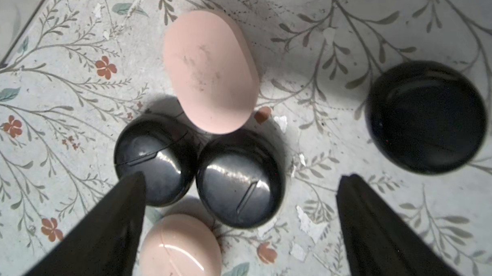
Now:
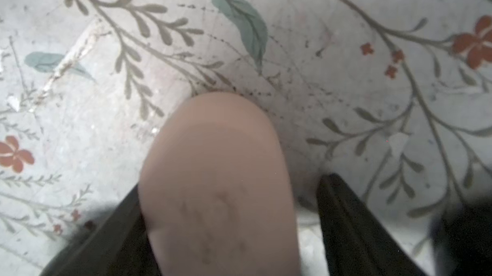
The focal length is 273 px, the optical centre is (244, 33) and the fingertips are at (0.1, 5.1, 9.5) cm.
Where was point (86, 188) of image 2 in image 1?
[145, 86]
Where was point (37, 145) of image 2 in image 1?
[118, 60]
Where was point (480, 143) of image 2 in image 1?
[384, 29]
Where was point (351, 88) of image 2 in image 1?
[293, 2]
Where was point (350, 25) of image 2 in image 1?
out of view
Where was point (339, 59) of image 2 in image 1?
out of view
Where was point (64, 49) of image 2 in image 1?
out of view
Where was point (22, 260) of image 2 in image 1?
[110, 140]
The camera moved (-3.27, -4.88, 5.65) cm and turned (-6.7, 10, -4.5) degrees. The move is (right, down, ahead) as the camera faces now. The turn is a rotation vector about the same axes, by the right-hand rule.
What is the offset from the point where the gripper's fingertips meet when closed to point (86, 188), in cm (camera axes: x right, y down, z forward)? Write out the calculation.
In image 1: (145, 86)
Lens distortion: small
Without the rotation = (145, 86) rotated by (6.7, -10, 4.5) degrees = (86, 46)
Parallax in y = 46 - 188 = -142 px
Pixels from centre = 46 - 33 = 13 px
Depth = (focal length · move down - pixels from centre · move ahead) / parallax = (273 · (-4.88) - 13 · 5.65) / (-142) = (-1332.24 - 73.45) / (-142) = -1405.69 / (-142) = 9.9 cm
Right of the camera ≈ -5.7 cm
Down from the camera ≈ 5.2 cm
From the fingertips = (right, down, depth) - fingertips = (-5.7, 5.2, 9.9) - (0.1, 5.1, 9.5) = (-5.8, 0.1, 0.4) cm
Between the fingers? no
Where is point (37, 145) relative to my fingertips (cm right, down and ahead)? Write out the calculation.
In image 1: (118, 60)
Lens distortion: small
Without the rotation = (118, 60) rotated by (6.7, -10, 4.5) degrees = (54, 16)
Parallax in y = 16 - 145 = -129 px
Pixels from centre = 16 - 33 = -17 px
Depth = (focal length · move down - pixels from centre · move ahead) / parallax = (273 · (-4.88) - (-17) · 5.65) / (-129) = (-1332.24 - (-96.05)) / (-129) = -1236.19 / (-129) = 9.6 cm
Right of the camera ≈ -7.3 cm
Down from the camera ≈ 3.7 cm
From the fingertips = (right, down, depth) - fingertips = (-7.3, 3.7, 9.6) - (0.1, 5.1, 9.5) = (-7.4, -1.4, 0.1) cm
Between the fingers? no
